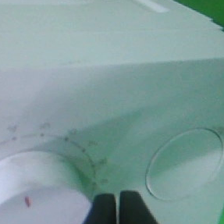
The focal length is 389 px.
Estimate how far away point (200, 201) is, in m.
0.161
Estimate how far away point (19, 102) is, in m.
0.110
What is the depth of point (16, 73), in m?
0.106
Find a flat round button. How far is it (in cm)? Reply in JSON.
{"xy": [186, 164], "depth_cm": 14.6}
